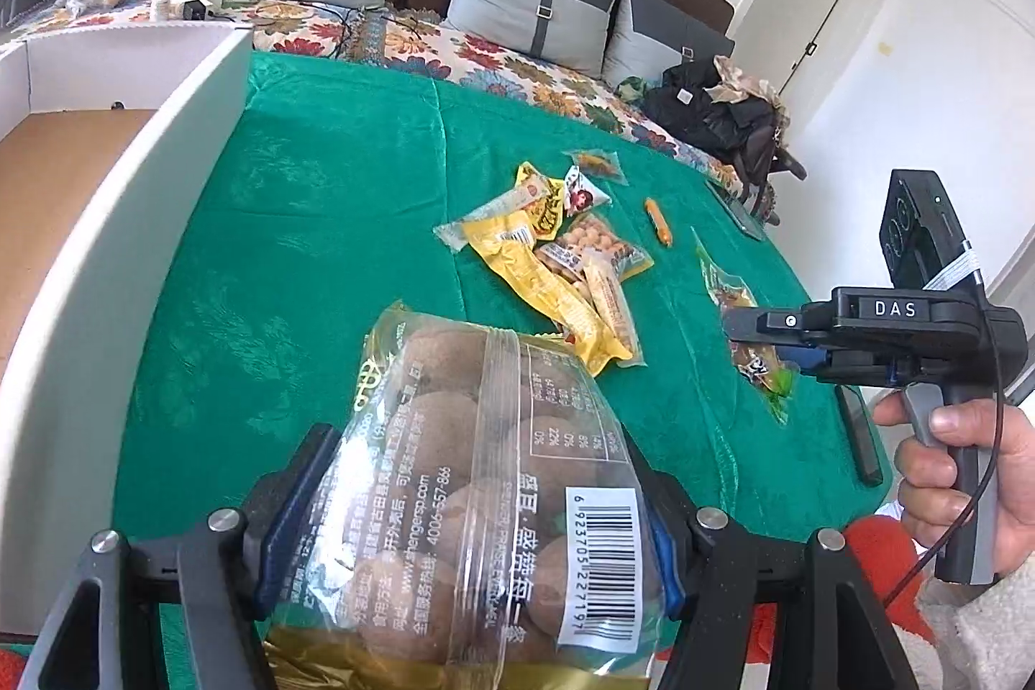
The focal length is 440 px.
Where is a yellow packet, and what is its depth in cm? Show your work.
Pixel: (505, 240)
Edges: (489, 218), (611, 358)
Span in pixels = sqrt((611 - 489)^2 + (358 - 218)^2) = 186 px
Actual span: about 15.8 cm
Depth = focal length * actual span / span in pixels = 440 * 15.8 / 186 = 37.4 cm
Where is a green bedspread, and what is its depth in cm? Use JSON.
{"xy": [337, 172], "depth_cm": 39.2}
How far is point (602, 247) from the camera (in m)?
0.413
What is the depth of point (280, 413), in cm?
23.5
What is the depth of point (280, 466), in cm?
21.6
